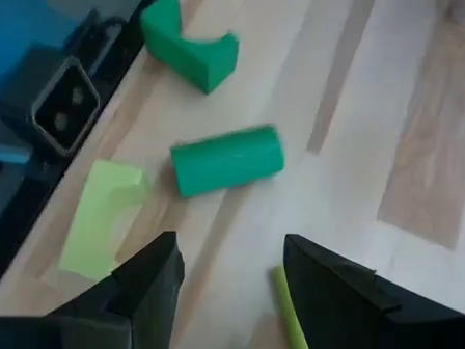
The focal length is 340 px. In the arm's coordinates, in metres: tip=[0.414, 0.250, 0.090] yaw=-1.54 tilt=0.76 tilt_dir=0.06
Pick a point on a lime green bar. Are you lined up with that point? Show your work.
Lime green bar: at (116, 188)
Spot straight below the gripper: (226, 283)
Error right in the picture ≈ -0.057 m
Error up in the picture ≈ 0.044 m
Picture right, in the arm's axes = (cos(yaw), sin(yaw)) = (cos(-1.54), sin(-1.54)) = (0.031, -1.000)
Picture up, in the arm's axes = (-sin(yaw), cos(yaw)) = (1.000, 0.031)
Move = error right × picture right + error up × picture up = -0.057 × (0.031, -1.000) + 0.044 × (1.000, 0.031) = (0.042, 0.058) m
Goal = tip + move = (0.414, 0.250) + (0.042, 0.058) = (0.456, 0.308) m
Distance to move = √(0.042² + 0.058²) = 0.072 m
Lined up (within 0.02 m)? 0.072 ≥ 0.02, so no
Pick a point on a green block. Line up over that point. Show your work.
Green block: at (201, 58)
Spot straight below the gripper: (226, 283)
Error right in the picture ≈ -0.012 m
Error up in the picture ≈ 0.125 m
Picture right, in the arm's axes = (cos(yaw), sin(yaw)) = (cos(-1.54), sin(-1.54)) = (0.031, -1.000)
Picture up, in the arm's axes = (-sin(yaw), cos(yaw)) = (1.000, 0.031)
Move = error right × picture right + error up × picture up = -0.012 × (0.031, -1.000) + 0.125 × (1.000, 0.031) = (0.125, 0.016) m
Goal = tip + move = (0.414, 0.250) + (0.125, 0.016) = (0.539, 0.266) m
Distance to move = √(0.125² + 0.016²) = 0.126 m
Lined up before moving (within 0.02 m)? 0.126 ≥ 0.02, so no
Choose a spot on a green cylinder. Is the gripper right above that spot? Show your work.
Green cylinder: at (231, 159)
Spot straight below the gripper: (226, 283)
Error right in the picture ≈ 0.004 m
Error up in the picture ≈ 0.061 m
Picture right, in the arm's axes = (cos(yaw), sin(yaw)) = (cos(-1.54), sin(-1.54)) = (0.031, -1.000)
Picture up, in the arm's axes = (-sin(yaw), cos(yaw)) = (1.000, 0.031)
Move = error right × picture right + error up × picture up = 0.004 × (0.031, -1.000) + 0.061 × (1.000, 0.031) = (0.061, -0.002) m
Goal = tip + move = (0.414, 0.250) + (0.061, -0.002) = (0.475, 0.248) m
Distance to move = √(0.061² + (-0.002)²) = 0.061 m
Lined up (within 0.02 m)? 0.061 ≥ 0.02, so no
